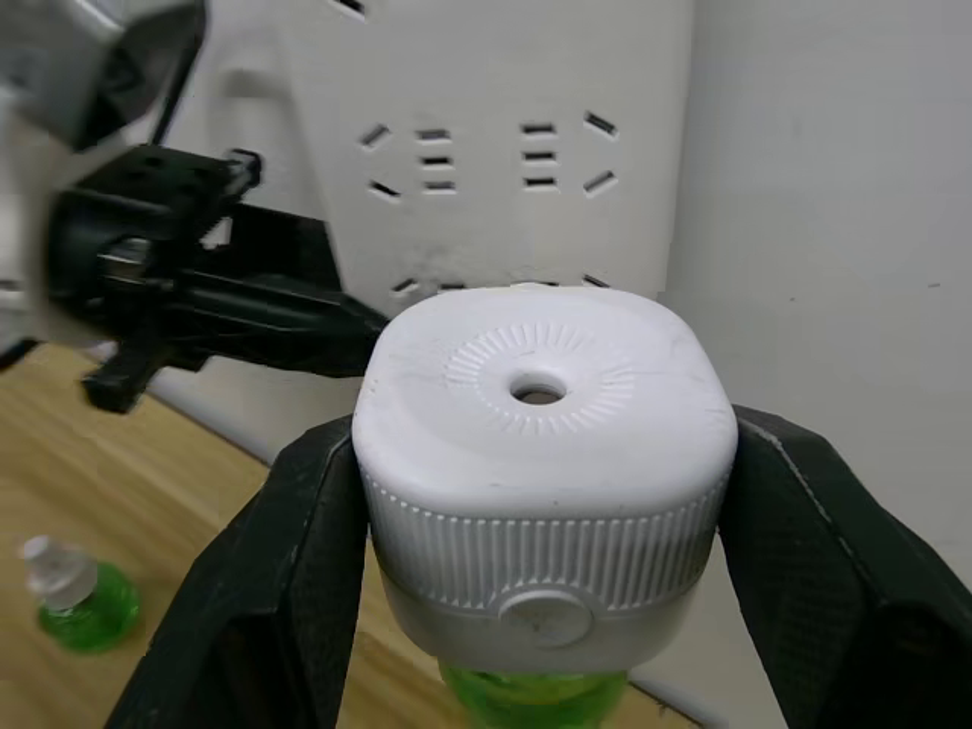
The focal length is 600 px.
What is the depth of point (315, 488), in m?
0.074
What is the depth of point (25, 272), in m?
0.150
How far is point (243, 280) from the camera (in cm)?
15.2
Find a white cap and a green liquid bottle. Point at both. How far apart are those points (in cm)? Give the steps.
White cap: at (63, 577), depth ~ 30.4 cm
Green liquid bottle: at (88, 600), depth ~ 32.0 cm
Difference across the image ~ 1.9 cm
Depth difference = 32.0 - 30.4 = 1.6 cm
Total distance = sqrt(difference across the image**2 + depth difference**2) = sqrt(1.9**2 + 1.6**2) = 2.5 cm
